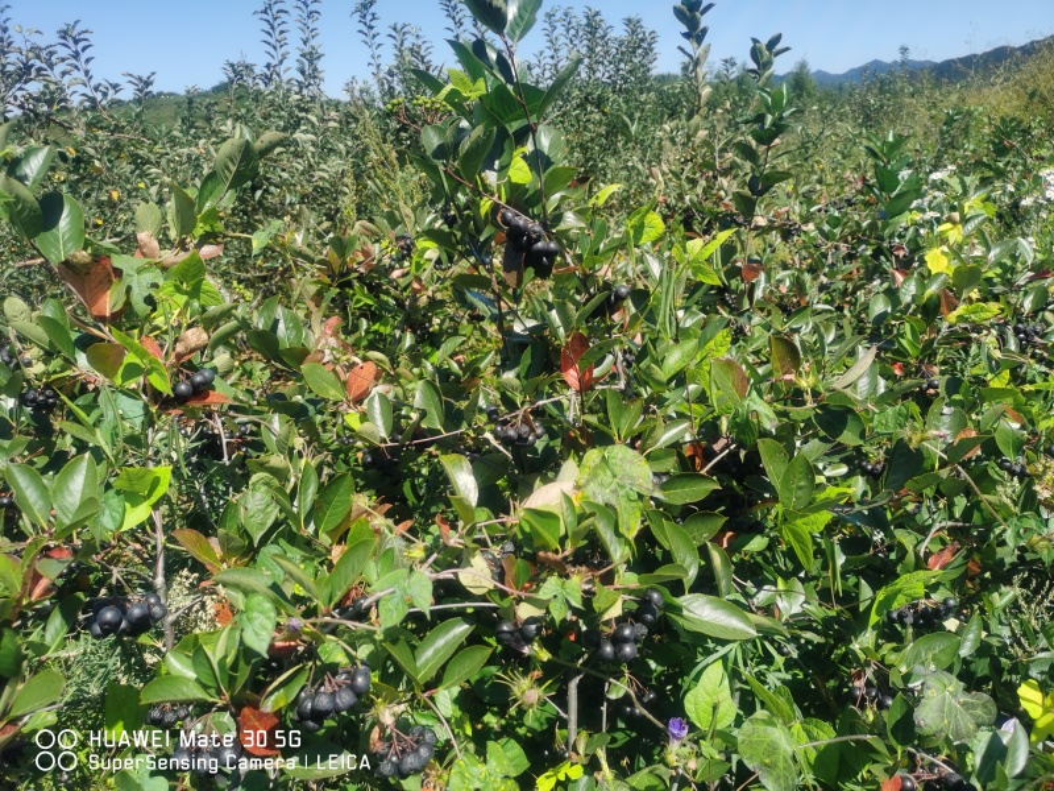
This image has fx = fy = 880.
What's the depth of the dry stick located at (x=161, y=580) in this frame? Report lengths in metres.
0.420 metres.

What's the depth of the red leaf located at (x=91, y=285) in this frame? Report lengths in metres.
0.438 metres.

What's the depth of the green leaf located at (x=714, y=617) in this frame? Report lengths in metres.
0.393 metres.

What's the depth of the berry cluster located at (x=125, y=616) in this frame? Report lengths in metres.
0.401 metres.

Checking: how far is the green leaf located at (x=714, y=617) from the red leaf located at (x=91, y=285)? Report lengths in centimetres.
34.0 centimetres.

